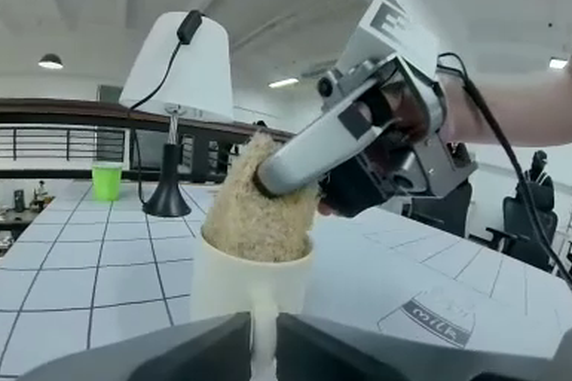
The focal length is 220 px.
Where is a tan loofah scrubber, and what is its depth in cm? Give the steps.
Pixel: (247, 223)
Opposite edges: (224, 183), (311, 226)
Apparent size = sqrt((311 - 224)**2 + (226 - 183)**2) = 97 px
True size ~ 6.0 cm
Distance = focal length * true size / apparent size = 220 * 6.0 / 97 = 13.6 cm
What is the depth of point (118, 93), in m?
4.978
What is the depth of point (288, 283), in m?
0.127
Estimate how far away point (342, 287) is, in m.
0.268
